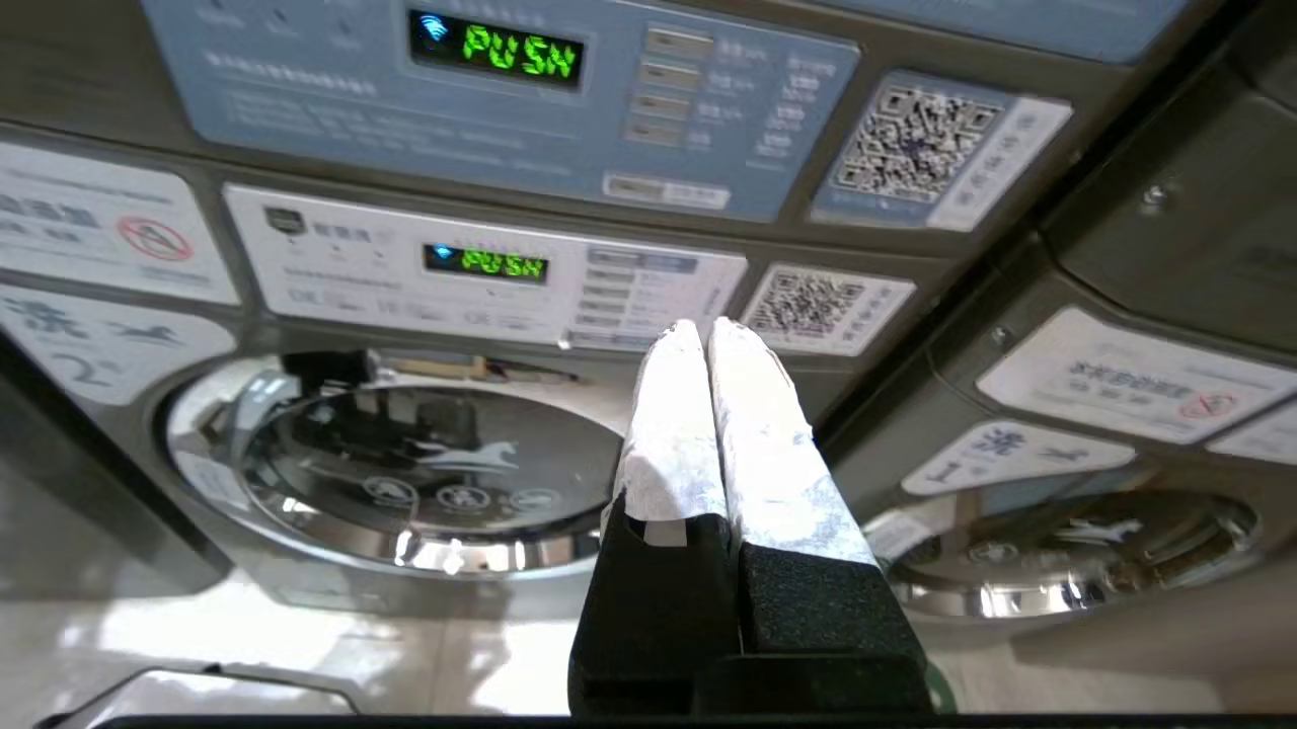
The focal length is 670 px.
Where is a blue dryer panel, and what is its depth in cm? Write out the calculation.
Location: (507, 92)
Opposite edges: (156, 39), (822, 129)
Apparent size = sqrt((822 - 156)^2 + (129 - 39)^2) = 672 px
Actual size ≈ 27.8 cm
Depth = focal length * actual size / apparent size = 670 * 27.8 / 672 = 27.7 cm
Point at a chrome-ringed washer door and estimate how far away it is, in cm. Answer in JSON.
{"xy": [405, 476], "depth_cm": 66.4}
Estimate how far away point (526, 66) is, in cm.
27.2
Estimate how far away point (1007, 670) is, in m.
1.366
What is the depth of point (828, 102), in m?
0.294
